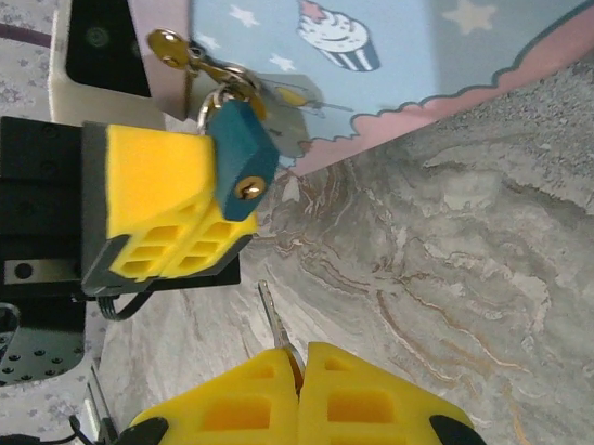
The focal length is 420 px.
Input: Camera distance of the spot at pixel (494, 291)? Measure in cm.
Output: 14.7cm.
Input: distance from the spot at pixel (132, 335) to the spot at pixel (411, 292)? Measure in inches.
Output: 18.8in.
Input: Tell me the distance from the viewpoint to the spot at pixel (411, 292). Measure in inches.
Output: 7.0in.
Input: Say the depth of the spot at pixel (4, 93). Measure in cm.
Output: 68.2cm.
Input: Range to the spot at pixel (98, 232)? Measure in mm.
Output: 129mm.
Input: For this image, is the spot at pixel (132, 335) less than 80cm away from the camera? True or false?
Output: True.
